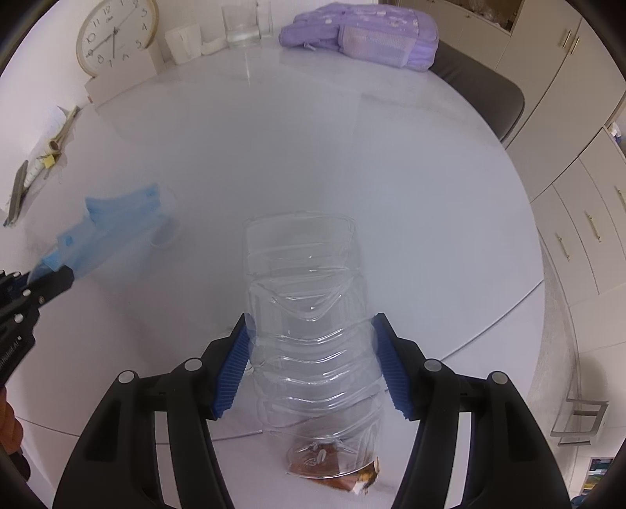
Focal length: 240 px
> What's the z-distance of the spot at pixel [162, 434] from the camera?
Approximately 13.6 cm.
> What's the z-distance of the spot at pixel [312, 415] from the camera?
Approximately 12.7 cm.
> What's the z-distance of the spot at pixel [243, 270] from the camera?
Approximately 19.4 cm.
> What's the z-distance of the spot at pixel [202, 138] from the camera?
Approximately 25.2 cm.
> What's the z-distance of the spot at pixel [204, 366] from the camera?
Approximately 7.4 cm.
> What's the z-distance of the spot at pixel [321, 111] from the camera?
Approximately 27.4 cm.
> How far from the camera would you say the spot at pixel [235, 141] is?
Approximately 25.0 cm.
> How far is the spot at pixel [202, 138] located from the spot at pixel [204, 366]?
Approximately 27.6 cm.
